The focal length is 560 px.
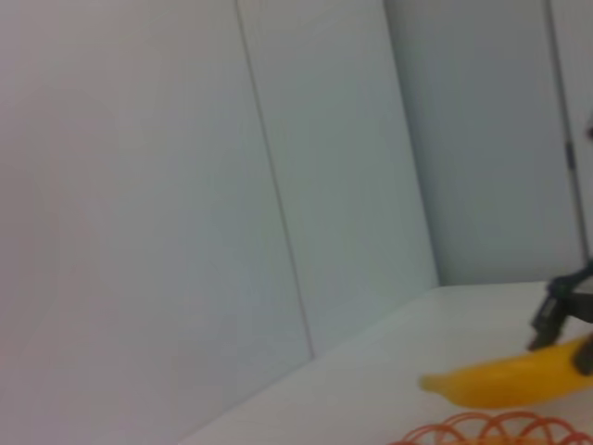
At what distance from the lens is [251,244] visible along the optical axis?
2.254 ft

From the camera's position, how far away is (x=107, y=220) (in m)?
0.545

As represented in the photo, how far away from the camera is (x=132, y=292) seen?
22.10 inches

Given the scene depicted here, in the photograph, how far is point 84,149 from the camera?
0.533 metres

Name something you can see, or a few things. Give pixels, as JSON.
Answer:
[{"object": "banana", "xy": [510, 378]}]

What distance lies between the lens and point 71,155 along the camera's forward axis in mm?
522

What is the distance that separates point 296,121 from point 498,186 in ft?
1.288

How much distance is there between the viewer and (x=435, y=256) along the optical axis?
1.042 m

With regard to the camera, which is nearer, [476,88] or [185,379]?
[185,379]

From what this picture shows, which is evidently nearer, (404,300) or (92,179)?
(92,179)

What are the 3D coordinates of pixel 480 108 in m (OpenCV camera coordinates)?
(0.313, -0.193, 0.936)

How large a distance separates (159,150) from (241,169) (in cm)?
11.7

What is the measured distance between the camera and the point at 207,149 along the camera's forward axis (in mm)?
644

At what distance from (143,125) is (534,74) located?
617 millimetres

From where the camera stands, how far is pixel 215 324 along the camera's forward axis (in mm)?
639

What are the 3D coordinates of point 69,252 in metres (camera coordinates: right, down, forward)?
(-0.199, 0.025, 0.515)

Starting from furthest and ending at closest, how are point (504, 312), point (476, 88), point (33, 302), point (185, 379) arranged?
point (476, 88) > point (504, 312) > point (185, 379) > point (33, 302)

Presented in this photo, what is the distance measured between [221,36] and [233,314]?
330 mm
